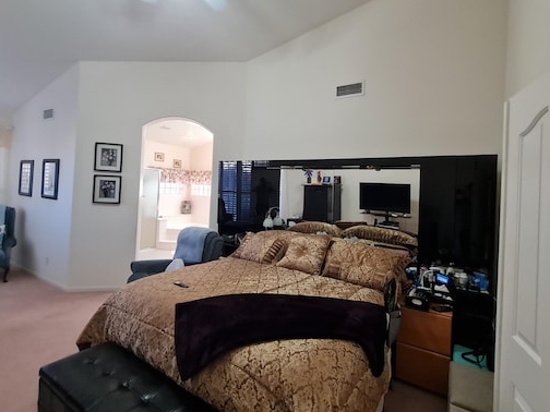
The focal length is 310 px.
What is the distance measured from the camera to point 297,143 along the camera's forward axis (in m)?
3.58

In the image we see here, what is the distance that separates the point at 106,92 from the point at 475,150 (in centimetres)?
435

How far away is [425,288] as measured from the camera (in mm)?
2513

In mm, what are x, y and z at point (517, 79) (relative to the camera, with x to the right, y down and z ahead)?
(1579, -832, 1960)

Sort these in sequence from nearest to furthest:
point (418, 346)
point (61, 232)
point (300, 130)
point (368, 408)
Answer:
point (368, 408) < point (418, 346) < point (300, 130) < point (61, 232)

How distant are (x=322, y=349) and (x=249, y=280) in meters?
1.07

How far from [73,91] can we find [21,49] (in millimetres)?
675

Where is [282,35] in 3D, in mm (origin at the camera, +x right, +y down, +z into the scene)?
(81, -2010, 3478)

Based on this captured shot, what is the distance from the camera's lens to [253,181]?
3812mm

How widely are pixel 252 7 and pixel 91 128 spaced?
8.70 ft

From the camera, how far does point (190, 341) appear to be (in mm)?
1624

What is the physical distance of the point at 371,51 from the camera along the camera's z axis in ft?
9.83

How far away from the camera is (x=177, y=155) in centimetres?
798

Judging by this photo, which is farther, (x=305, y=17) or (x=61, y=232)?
(x=61, y=232)

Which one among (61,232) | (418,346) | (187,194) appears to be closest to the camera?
(418,346)

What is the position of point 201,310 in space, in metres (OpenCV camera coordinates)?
(-0.44, 0.61, 1.84)

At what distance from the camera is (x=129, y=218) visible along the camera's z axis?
4191mm

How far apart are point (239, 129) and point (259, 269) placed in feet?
6.70

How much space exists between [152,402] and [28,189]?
15.7 feet

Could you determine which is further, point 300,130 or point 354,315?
point 300,130

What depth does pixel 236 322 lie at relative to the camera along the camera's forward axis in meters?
1.72

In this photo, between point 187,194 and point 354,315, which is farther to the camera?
point 187,194

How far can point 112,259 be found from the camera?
420cm
